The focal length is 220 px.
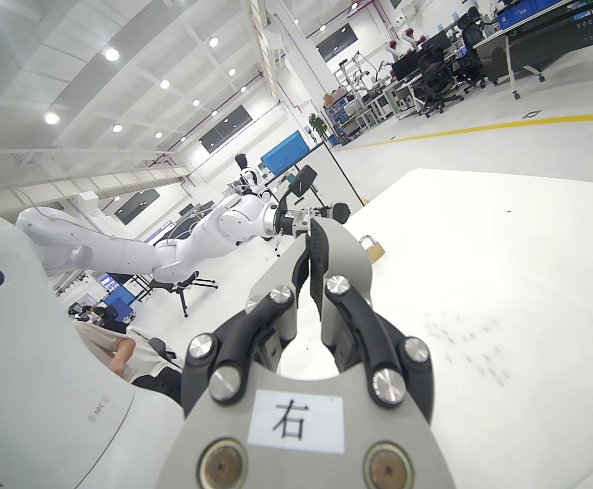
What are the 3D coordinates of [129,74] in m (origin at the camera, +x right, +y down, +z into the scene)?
(-2.673, -2.497, 3.133)

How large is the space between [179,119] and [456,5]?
6410mm

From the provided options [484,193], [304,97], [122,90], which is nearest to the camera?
[484,193]

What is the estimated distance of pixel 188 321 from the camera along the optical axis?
3.368m

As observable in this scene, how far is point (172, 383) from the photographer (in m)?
1.110

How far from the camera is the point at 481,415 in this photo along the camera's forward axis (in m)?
0.190

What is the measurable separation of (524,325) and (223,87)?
22.848 feet

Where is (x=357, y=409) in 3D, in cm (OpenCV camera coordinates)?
(1.4, 4.2, 5.2)

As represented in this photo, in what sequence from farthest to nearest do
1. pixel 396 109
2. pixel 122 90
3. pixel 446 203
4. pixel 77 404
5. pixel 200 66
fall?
pixel 396 109
pixel 200 66
pixel 122 90
pixel 446 203
pixel 77 404

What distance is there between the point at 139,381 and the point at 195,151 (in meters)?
6.151

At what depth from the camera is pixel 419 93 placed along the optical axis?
13.053 ft

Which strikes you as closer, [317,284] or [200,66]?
[317,284]

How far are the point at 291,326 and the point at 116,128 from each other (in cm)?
571.8

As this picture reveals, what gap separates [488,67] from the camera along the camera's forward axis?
8.963ft

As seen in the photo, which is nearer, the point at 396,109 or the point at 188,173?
the point at 396,109

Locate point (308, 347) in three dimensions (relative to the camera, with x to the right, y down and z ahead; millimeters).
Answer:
(14, 212, 414)

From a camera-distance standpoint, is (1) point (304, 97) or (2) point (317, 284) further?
(1) point (304, 97)

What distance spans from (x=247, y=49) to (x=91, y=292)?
246.93 inches

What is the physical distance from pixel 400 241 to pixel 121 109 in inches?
204.48

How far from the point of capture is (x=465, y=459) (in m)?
0.172

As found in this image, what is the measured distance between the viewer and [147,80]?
3.516 meters

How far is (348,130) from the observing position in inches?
231.36

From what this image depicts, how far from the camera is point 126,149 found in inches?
189.62
